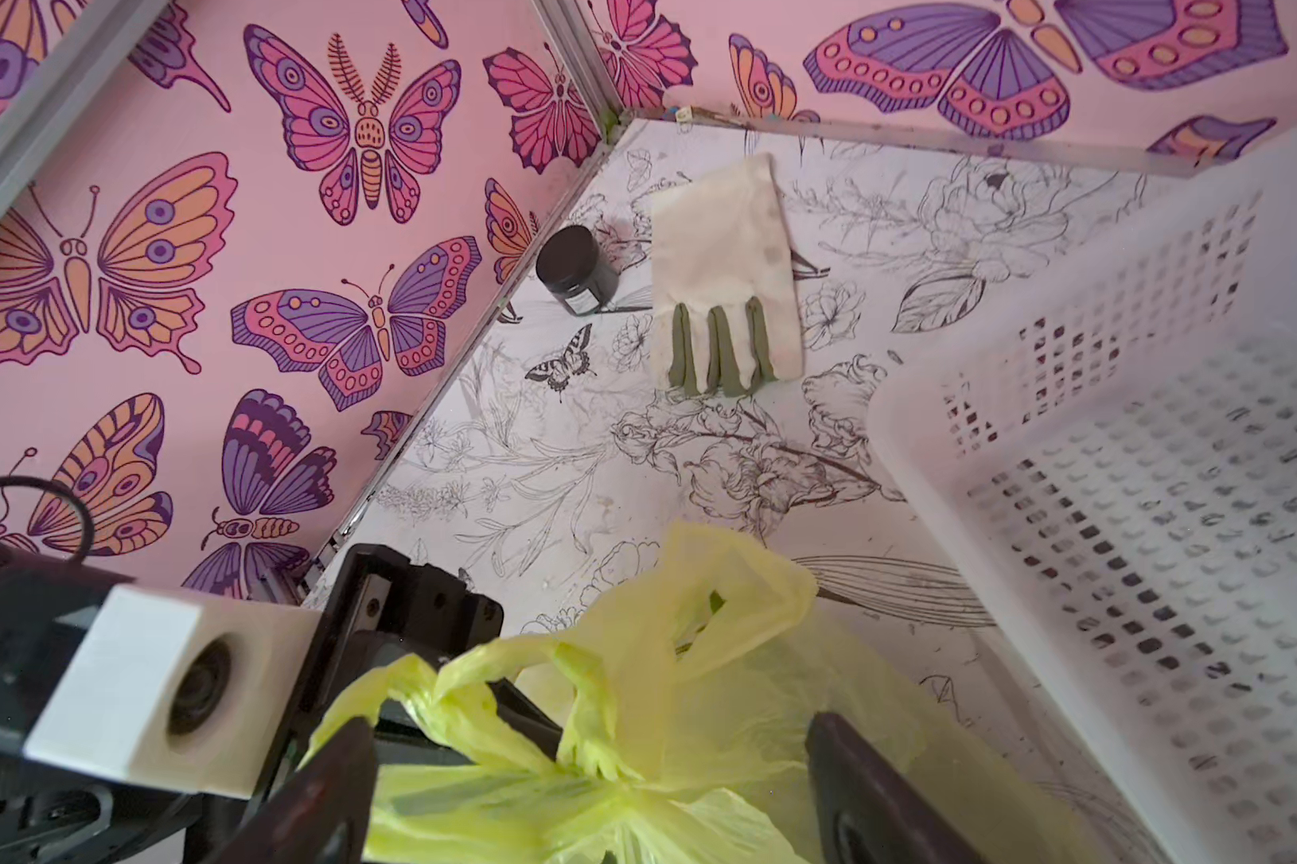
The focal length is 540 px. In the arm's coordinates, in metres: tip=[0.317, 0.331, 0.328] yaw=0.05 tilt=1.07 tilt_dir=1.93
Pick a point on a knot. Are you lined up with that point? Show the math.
Knot: pixel (613, 773)
Where the gripper would land if it went straight down: (834, 772)
Error right in the picture ~ -0.019 m
Error up in the picture ~ -0.003 m
Picture right, in the arm's axes = (cos(yaw), sin(yaw)) = (cos(0.05), sin(0.05)) = (0.999, 0.050)
Picture up, in the arm's axes = (-sin(yaw), cos(yaw)) = (-0.050, 0.999)
Move = error right * picture right + error up * picture up = -0.019 * (0.999, 0.050) + (-0.003) * (-0.050, 0.999) = (-0.019, -0.004) m
Target = tip + move = (0.317, 0.331) + (-0.019, -0.004) = (0.298, 0.327) m
Distance to move = sqrt((-0.019)**2 + (-0.004)**2) = 0.019 m
Lined up (within 0.02 m)? 0.019 < 0.02, so yes
